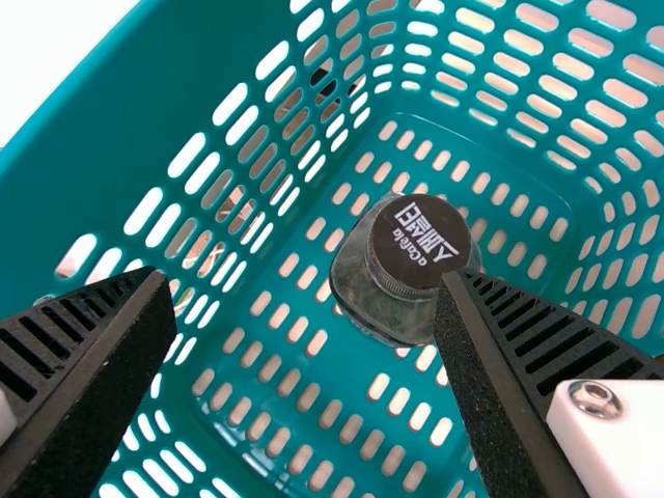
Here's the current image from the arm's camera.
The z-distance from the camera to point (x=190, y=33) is 6 inches.
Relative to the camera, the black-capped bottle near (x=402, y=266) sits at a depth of 6 inches.
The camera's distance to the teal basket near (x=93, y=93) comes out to 6 inches.
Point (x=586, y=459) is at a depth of 2 inches.
